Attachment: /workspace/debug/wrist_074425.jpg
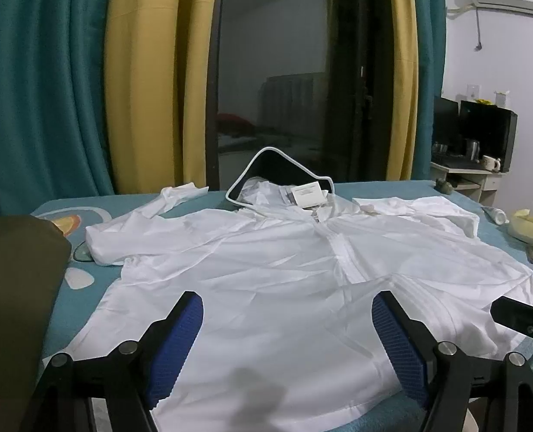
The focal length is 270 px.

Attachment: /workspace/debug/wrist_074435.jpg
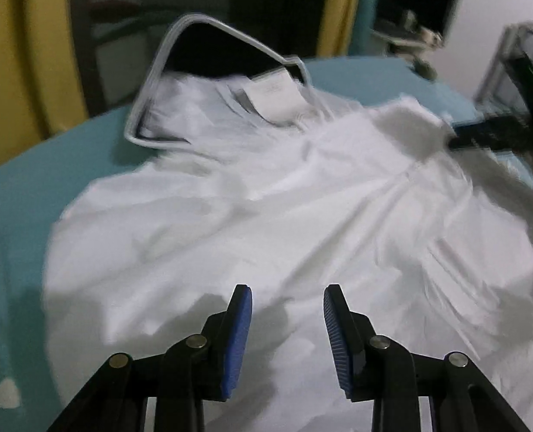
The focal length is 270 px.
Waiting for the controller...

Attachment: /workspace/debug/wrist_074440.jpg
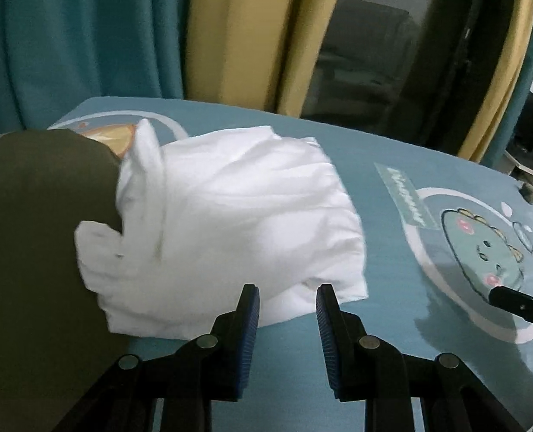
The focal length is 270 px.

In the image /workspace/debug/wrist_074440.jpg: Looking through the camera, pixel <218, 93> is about 47.4 cm away.
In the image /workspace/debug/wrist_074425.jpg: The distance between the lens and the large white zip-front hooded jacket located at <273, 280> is 30.0 cm.
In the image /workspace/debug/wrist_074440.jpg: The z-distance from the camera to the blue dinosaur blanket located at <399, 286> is 23.4 cm.
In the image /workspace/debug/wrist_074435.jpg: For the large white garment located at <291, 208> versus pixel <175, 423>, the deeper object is the large white garment located at <291, 208>.
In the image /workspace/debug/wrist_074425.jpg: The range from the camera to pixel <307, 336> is 20.2 cm.
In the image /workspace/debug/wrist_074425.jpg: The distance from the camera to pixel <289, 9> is 108.7 cm.
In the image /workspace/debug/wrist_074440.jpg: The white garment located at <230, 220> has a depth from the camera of 19.9 cm.
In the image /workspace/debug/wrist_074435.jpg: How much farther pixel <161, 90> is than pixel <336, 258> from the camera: 10.3 cm.
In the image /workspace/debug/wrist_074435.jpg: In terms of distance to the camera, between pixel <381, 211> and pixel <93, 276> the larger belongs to pixel <381, 211>.
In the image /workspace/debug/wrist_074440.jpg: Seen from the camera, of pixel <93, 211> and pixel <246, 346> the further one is pixel <93, 211>.
